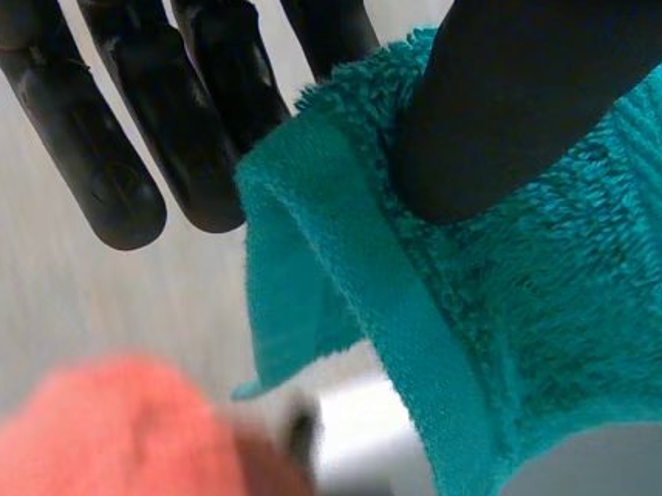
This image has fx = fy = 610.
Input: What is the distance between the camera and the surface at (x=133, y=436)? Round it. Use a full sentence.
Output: The surface at (x=133, y=436) lies at roughly 13 inches from the camera.
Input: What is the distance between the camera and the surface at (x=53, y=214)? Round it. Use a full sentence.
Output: The surface at (x=53, y=214) lies at roughly 21 inches from the camera.
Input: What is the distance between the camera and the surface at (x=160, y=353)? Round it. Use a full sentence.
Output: The surface at (x=160, y=353) lies at roughly 23 inches from the camera.
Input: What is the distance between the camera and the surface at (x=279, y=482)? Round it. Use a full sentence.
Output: The surface at (x=279, y=482) lies at roughly 12 inches from the camera.
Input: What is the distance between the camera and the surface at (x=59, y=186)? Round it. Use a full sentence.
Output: The surface at (x=59, y=186) lies at roughly 21 inches from the camera.
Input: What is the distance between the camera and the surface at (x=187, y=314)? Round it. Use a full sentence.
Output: The surface at (x=187, y=314) lies at roughly 23 inches from the camera.
